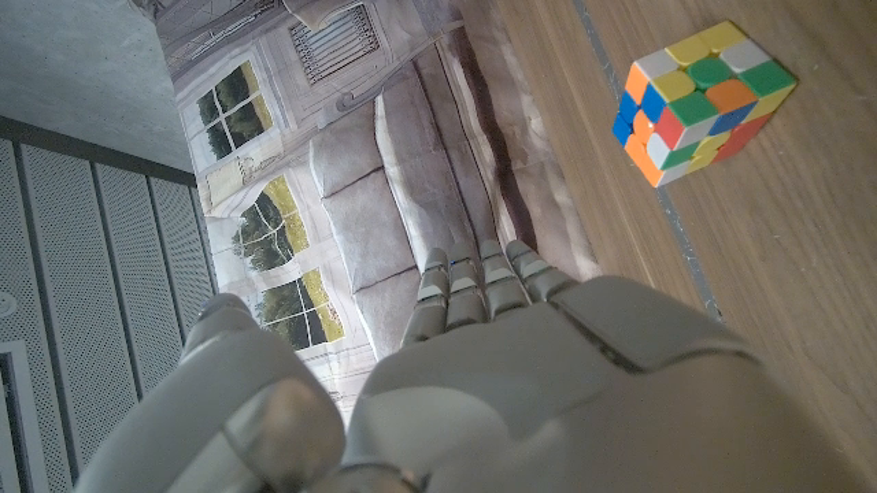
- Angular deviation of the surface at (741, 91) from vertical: 0°
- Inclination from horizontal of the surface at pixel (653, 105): 3°
